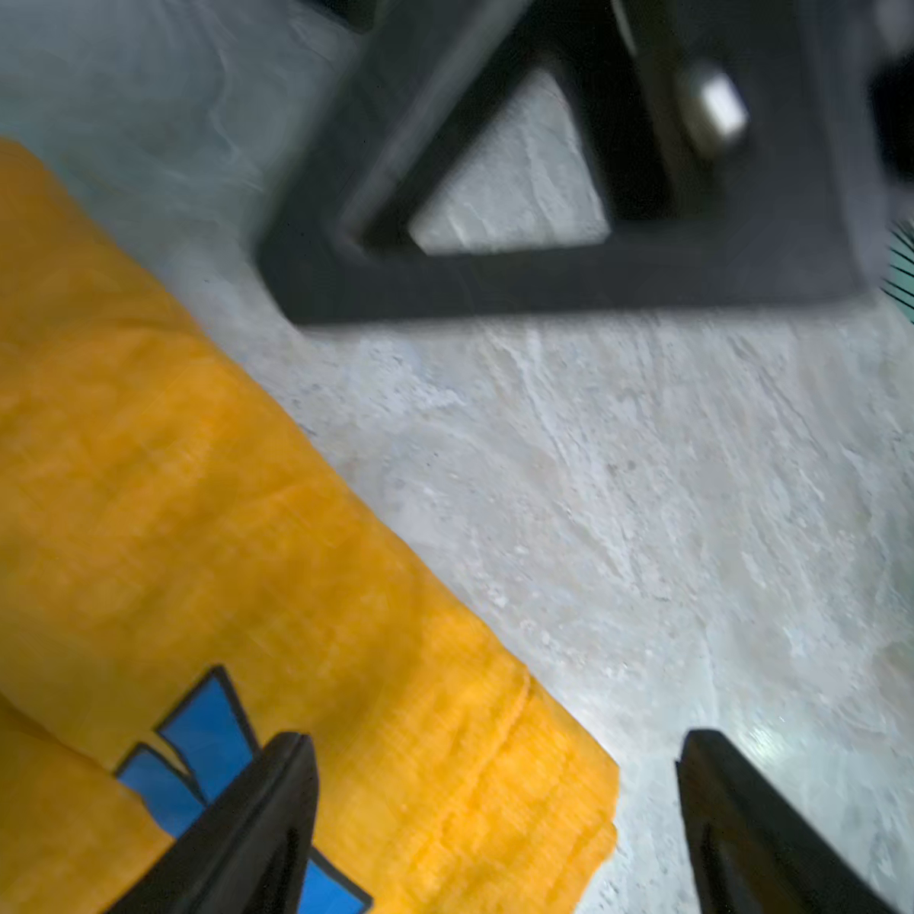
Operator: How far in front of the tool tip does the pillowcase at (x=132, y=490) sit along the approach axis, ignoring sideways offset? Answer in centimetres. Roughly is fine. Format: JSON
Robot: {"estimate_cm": 6}
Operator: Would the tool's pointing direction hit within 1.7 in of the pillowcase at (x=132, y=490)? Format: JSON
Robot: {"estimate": false}
